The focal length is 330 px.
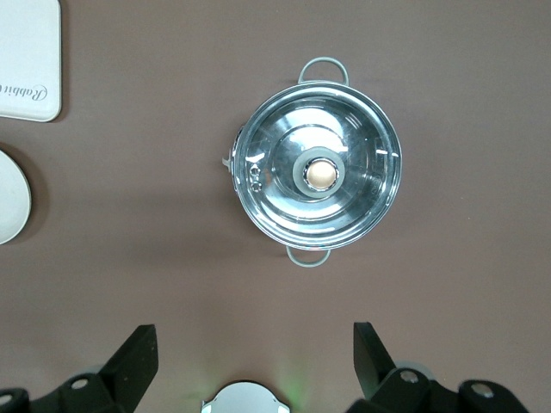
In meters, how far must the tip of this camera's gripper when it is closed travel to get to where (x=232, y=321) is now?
0.545

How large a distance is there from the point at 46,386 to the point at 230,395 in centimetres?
39.9

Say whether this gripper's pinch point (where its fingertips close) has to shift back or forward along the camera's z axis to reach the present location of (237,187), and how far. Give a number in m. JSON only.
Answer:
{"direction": "forward", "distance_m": 0.321}

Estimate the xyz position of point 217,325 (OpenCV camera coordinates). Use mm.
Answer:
(-123, 240, 677)

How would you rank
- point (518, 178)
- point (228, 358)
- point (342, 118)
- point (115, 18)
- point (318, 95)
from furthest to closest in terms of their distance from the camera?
point (228, 358) > point (518, 178) > point (115, 18) > point (342, 118) > point (318, 95)

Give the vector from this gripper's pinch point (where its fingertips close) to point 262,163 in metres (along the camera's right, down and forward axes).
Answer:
(-0.014, -0.130, 0.370)

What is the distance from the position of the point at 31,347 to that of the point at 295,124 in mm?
706

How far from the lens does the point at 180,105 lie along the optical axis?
58.7 centimetres

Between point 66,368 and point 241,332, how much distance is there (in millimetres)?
384

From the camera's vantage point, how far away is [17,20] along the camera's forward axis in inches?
21.83

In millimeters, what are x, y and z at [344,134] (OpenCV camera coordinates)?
(109, -119, 543)

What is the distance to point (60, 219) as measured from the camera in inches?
24.87

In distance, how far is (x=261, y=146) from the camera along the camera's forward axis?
51.7 cm

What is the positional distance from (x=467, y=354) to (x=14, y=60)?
1022 mm

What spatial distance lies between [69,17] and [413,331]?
86.2 centimetres

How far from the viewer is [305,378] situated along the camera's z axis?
0.703 metres

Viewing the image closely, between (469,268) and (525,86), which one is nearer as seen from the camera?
(525,86)

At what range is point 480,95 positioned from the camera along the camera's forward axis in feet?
1.906

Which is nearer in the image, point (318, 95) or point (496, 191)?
point (318, 95)

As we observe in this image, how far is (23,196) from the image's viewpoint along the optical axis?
60.5cm

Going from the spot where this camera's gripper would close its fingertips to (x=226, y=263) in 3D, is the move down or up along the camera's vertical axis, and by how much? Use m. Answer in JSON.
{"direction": "down", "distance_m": 0.049}

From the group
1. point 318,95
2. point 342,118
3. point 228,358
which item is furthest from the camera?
point 228,358

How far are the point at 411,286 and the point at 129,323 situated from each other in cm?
57.3

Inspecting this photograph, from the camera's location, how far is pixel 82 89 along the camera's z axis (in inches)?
22.88

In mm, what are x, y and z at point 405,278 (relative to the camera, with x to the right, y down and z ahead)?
(253, 139, 654)

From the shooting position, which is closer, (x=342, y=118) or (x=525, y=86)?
(x=342, y=118)

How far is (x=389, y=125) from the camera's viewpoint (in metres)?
0.466
